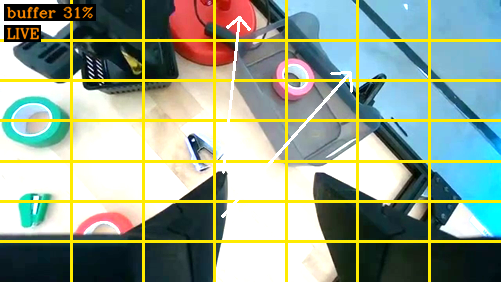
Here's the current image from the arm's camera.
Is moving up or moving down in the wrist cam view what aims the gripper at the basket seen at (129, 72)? up
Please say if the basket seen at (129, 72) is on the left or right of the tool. left
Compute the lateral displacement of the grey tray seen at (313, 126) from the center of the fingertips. 93 mm right
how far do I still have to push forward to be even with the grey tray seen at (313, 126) 302 mm
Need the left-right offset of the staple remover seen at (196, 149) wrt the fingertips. 86 mm left
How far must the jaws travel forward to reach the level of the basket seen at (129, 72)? 279 mm
